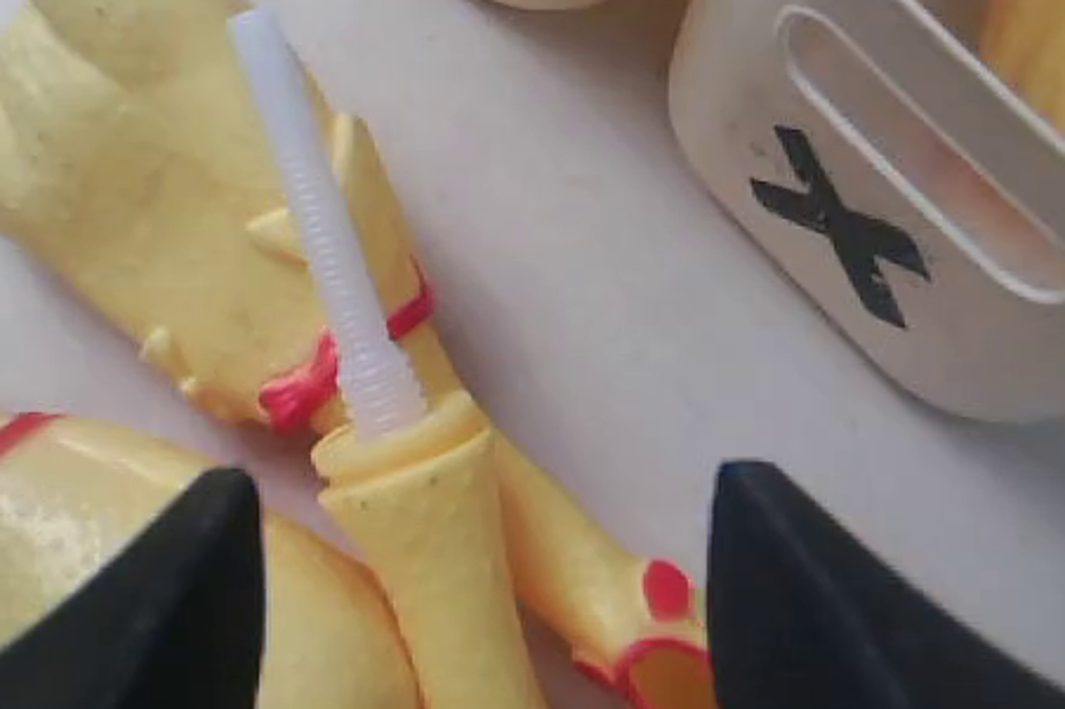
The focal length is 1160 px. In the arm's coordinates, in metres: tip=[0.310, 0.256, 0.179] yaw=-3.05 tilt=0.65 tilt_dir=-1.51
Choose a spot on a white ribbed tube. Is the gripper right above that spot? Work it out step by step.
White ribbed tube: pixel (378, 380)
Spot straight below the gripper: (456, 570)
Error right in the picture ≈ -0.017 m
Error up in the picture ≈ 0.040 m
Picture right, in the arm's axes = (cos(yaw), sin(yaw)) = (cos(-3.05), sin(-3.05)) = (-0.996, -0.091)
Picture up, in the arm's axes = (-sin(yaw), cos(yaw)) = (0.091, -0.996)
Move = error right × picture right + error up × picture up = -0.017 × (-0.996, -0.091) + 0.040 × (0.091, -0.996) = (0.021, -0.038) m
Goal = tip + move = (0.310, 0.256) + (0.021, -0.038) = (0.331, 0.218) m
Length of the move = √(0.021² + (-0.038)²) = 0.043 m
Lined up (within 0.02 m)? 0.043 ≥ 0.02, so no
